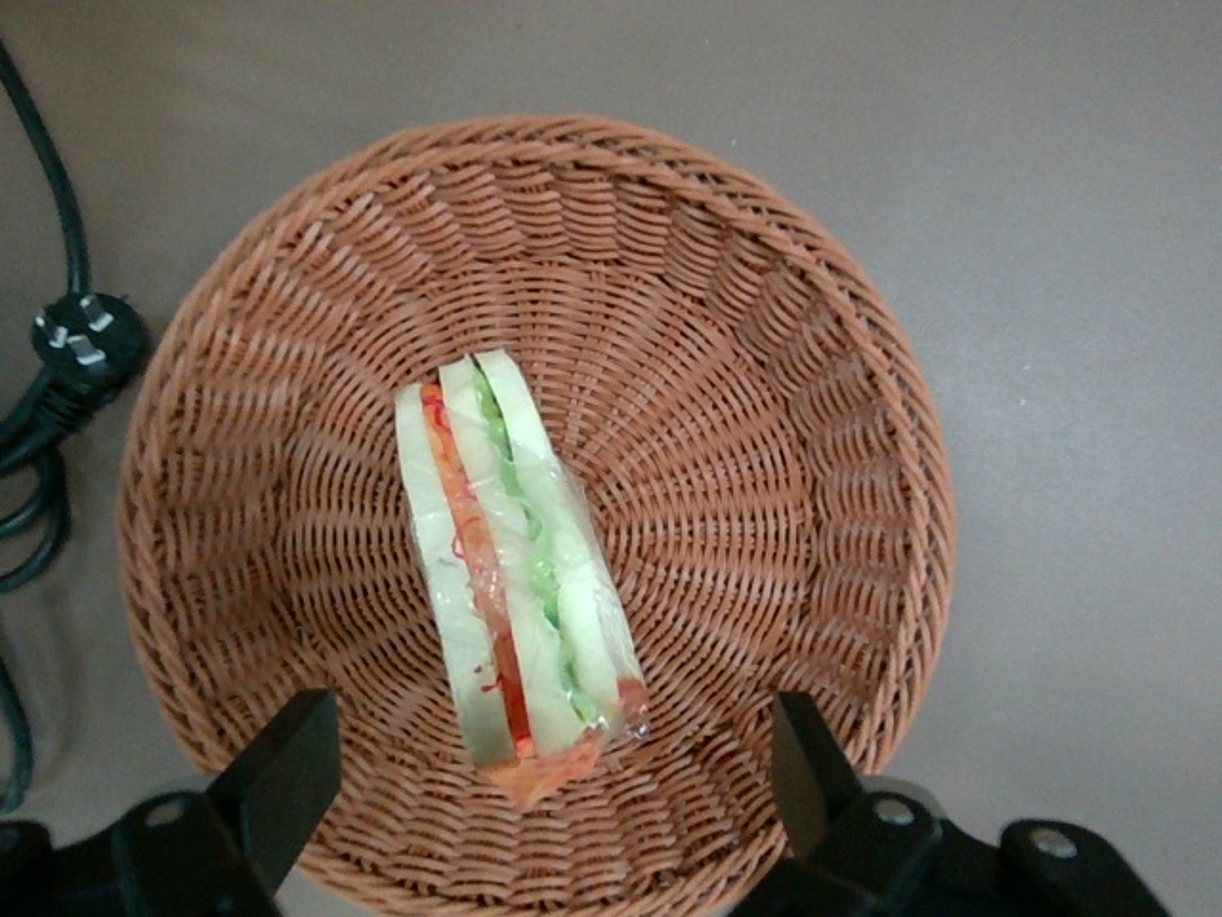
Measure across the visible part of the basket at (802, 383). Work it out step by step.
Real span ≈ 28.9 cm
Edge pixels: (121, 516), (953, 516)
Span in the image = 953 − 121 = 832 px
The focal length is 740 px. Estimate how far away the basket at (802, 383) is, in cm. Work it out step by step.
Distance from the camera = focal length × real span ÷ span in the image = 740 × 28.9 ÷ 832 = 25.7 cm
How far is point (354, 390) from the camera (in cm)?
29.6
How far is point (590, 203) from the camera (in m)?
0.264
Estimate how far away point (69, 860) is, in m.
0.103
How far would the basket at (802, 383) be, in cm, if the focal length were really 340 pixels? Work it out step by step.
Distance from the camera = focal length × real span ÷ span in the image = 340 × 28.9 ÷ 832 = 11.8 cm
